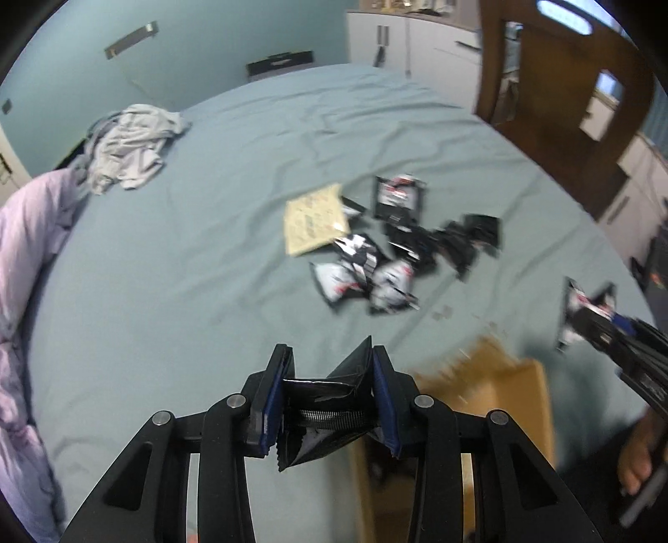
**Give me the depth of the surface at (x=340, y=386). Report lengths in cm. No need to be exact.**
10 cm

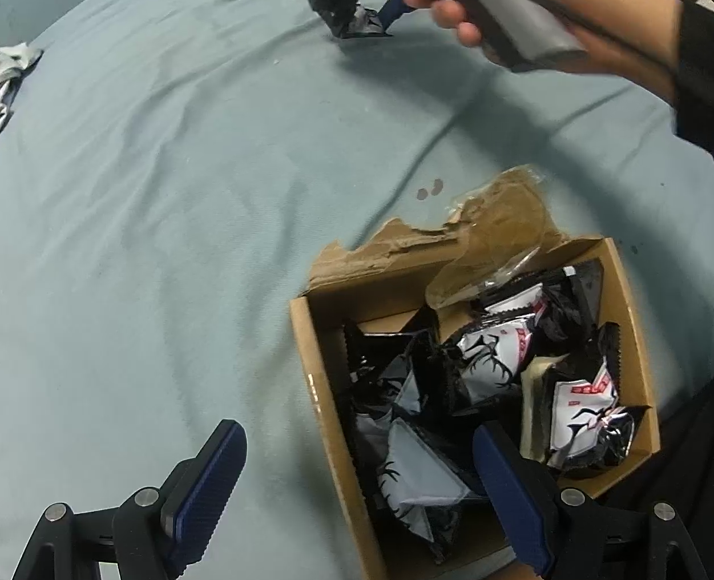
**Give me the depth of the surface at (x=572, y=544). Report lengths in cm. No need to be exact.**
5 cm

